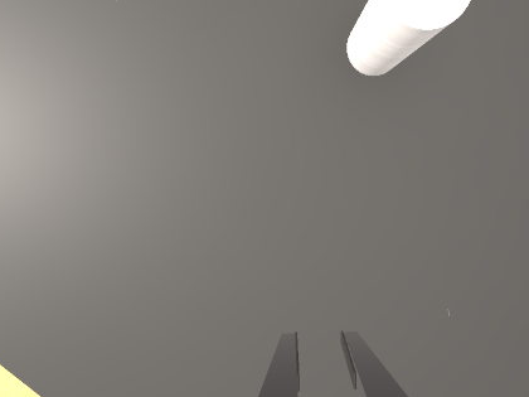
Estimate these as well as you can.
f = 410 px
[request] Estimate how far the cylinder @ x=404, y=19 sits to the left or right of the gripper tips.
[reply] Right by 2.7 centimetres.
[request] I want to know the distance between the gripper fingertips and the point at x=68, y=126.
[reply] 17.8 centimetres.
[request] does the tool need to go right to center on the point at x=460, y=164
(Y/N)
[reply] Y.
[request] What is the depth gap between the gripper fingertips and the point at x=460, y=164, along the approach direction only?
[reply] 8.3 centimetres.
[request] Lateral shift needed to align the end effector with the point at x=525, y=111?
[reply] Right by 11.8 centimetres.
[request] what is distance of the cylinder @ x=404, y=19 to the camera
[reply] 13.5 centimetres.
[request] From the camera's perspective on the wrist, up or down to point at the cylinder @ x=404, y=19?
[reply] Up.
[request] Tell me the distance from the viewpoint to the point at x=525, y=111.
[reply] 22.4 centimetres.
